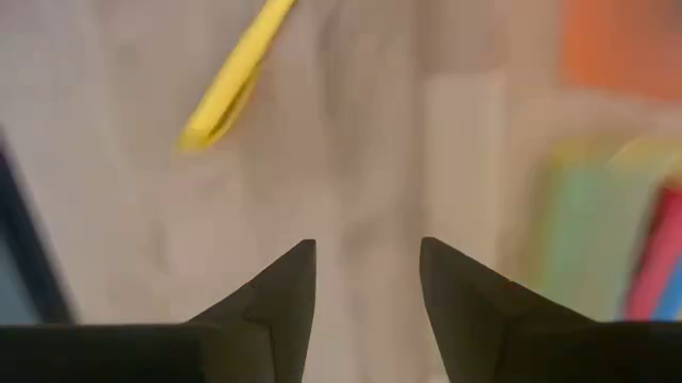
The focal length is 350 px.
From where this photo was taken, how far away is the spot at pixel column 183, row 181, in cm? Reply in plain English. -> The spot at pixel column 183, row 181 is at a depth of 17.1 cm.
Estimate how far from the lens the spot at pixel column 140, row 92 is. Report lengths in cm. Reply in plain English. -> In camera coordinates, the spot at pixel column 140, row 92 has a depth of 15.7 cm.
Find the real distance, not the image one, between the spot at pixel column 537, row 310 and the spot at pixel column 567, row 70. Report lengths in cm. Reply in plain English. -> The direct distance between the spot at pixel column 537, row 310 and the spot at pixel column 567, row 70 works out to 16.5 cm.
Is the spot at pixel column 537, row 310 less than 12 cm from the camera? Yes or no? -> yes
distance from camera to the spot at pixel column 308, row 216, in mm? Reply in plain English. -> In camera coordinates, the spot at pixel column 308, row 216 has a depth of 185 mm.
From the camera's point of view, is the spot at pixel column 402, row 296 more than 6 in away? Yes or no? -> yes
